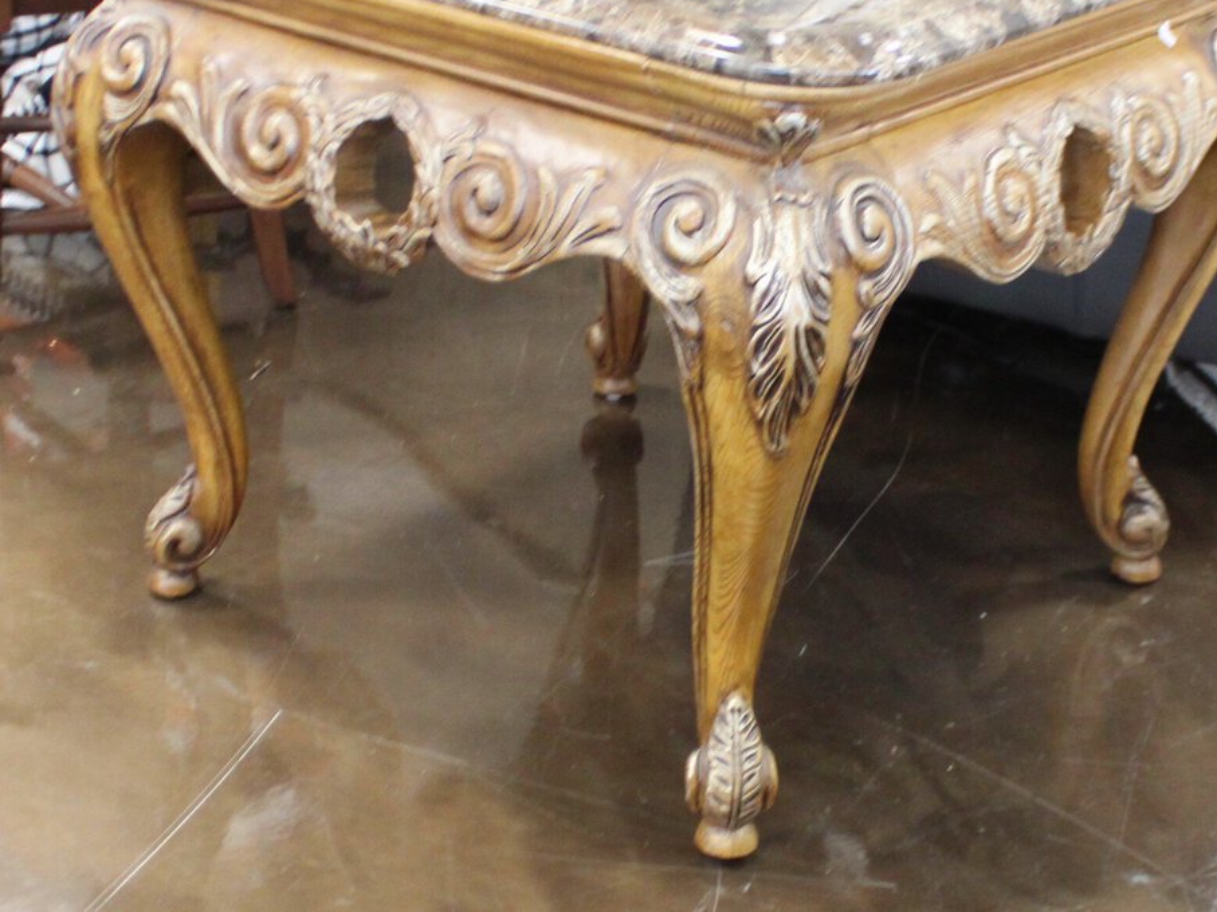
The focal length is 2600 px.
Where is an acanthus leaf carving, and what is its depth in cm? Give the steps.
Pixel: (786, 313)
Edge pixels: (778, 452), (795, 191)
Apparent span = √((795 − 778)² + (452 − 191)²) = 262 px
Real span ≈ 16.8 cm
Distance from the camera = focal length × real span ÷ apparent span = 2600 × 16.8 ÷ 262 = 166.7 cm
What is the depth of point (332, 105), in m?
1.835
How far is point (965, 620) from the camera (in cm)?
224.6
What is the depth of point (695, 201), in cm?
168.3
